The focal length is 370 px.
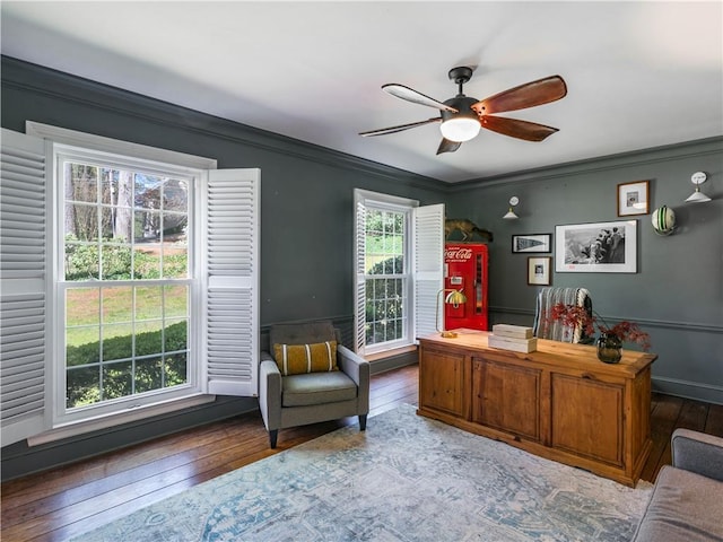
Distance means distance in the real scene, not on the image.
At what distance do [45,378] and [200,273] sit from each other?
4.05ft

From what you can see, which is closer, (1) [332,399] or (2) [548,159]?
(1) [332,399]

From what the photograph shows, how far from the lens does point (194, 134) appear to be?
311cm

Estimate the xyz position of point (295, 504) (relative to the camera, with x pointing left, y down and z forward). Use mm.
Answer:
(384, 1357, 2129)

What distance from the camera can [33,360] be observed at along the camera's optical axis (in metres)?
2.30

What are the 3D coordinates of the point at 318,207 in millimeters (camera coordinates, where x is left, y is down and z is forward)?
(472, -693, 3973)

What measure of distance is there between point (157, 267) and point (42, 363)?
0.99m

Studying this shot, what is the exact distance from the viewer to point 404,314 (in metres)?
5.12

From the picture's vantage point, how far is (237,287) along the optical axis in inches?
123

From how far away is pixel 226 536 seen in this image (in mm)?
1872

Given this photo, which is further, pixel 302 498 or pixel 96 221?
pixel 96 221

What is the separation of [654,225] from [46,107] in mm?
5421

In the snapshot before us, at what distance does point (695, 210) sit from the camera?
12.3 ft

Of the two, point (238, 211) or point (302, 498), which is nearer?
point (302, 498)

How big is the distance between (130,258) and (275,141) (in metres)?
1.66

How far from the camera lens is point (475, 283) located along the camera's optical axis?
4879 mm

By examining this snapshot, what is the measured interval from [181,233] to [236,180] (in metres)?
0.67

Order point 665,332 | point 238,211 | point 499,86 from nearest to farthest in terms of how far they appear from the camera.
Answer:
point 499,86, point 238,211, point 665,332

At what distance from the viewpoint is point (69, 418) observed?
2.55 meters

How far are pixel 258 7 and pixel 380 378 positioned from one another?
3763mm

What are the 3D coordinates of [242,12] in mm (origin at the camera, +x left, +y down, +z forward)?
(604, -1309, 1855)

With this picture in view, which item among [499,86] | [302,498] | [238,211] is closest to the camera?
[302,498]

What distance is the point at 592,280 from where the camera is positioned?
4398 millimetres
